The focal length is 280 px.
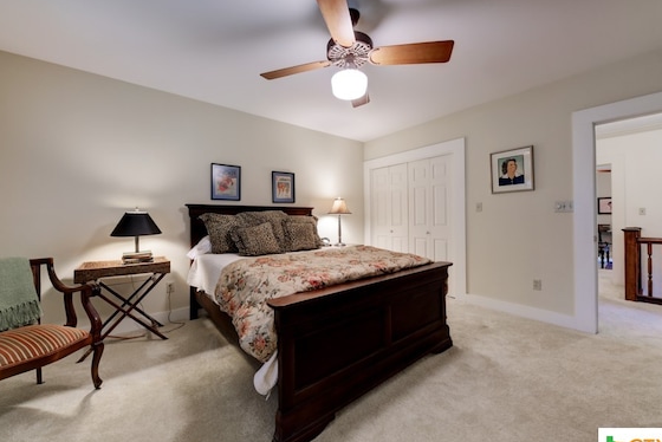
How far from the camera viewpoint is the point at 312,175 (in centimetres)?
429

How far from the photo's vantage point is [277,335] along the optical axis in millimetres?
1426

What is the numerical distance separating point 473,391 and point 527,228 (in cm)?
204

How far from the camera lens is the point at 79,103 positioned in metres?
2.60

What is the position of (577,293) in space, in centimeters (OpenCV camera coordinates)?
(237, 69, 275)

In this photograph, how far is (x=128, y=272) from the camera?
8.03 feet

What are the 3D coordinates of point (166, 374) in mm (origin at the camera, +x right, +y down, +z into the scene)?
(-1185, 1096, 2076)

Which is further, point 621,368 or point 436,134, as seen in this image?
point 436,134

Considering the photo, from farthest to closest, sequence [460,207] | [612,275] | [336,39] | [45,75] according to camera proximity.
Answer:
[612,275] → [460,207] → [45,75] → [336,39]

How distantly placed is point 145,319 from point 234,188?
1687mm

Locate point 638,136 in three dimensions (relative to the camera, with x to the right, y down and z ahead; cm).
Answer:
(449, -124, 409)

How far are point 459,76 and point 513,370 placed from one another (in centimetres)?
255

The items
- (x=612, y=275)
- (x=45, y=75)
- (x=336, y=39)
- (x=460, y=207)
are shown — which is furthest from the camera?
(x=612, y=275)

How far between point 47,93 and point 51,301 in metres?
1.83

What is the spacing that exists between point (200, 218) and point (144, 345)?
1.29m

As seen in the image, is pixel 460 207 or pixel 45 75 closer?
pixel 45 75

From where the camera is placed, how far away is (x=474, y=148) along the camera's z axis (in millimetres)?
3500

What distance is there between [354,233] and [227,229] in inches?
93.9

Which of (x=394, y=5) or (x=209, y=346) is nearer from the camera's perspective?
(x=394, y=5)

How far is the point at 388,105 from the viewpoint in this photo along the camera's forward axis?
11.2 ft

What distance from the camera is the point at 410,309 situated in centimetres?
212

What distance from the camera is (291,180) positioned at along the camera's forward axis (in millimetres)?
4024

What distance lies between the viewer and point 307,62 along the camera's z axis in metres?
2.42
